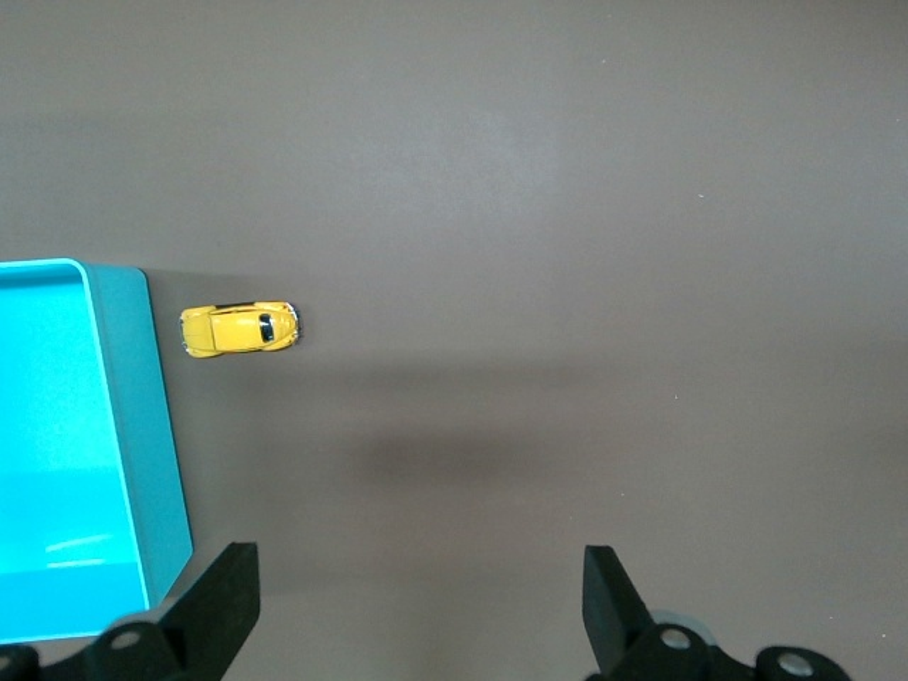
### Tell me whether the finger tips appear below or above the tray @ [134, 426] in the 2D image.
below

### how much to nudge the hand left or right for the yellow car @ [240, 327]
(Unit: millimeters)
left 189

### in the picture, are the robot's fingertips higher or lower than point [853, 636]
higher

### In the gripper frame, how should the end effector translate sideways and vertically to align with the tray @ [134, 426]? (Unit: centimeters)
left 26.6 and down 3.2

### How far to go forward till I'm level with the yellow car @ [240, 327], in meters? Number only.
0.342

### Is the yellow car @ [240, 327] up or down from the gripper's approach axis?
up

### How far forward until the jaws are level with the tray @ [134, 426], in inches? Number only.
11.7

